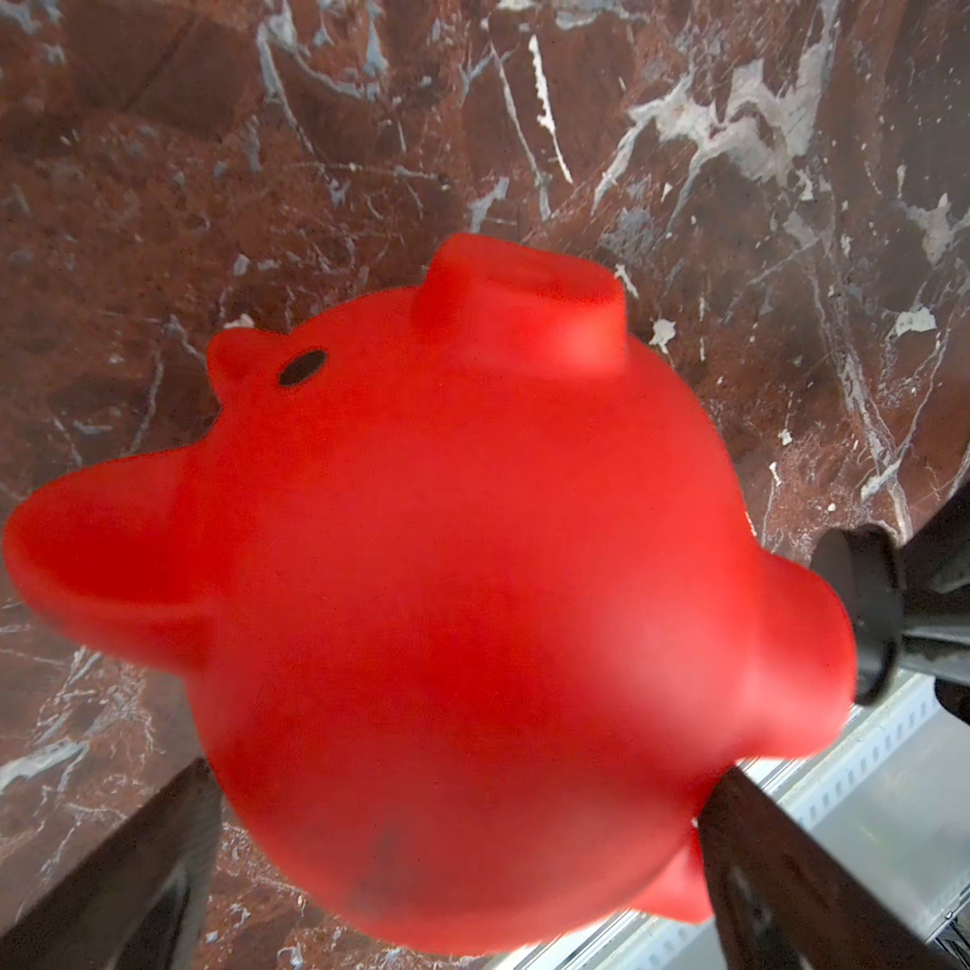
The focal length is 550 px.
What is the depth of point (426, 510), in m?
0.064
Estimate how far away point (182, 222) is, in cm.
11.7
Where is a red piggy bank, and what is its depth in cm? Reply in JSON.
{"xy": [472, 614], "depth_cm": 6.4}
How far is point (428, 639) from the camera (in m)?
0.065
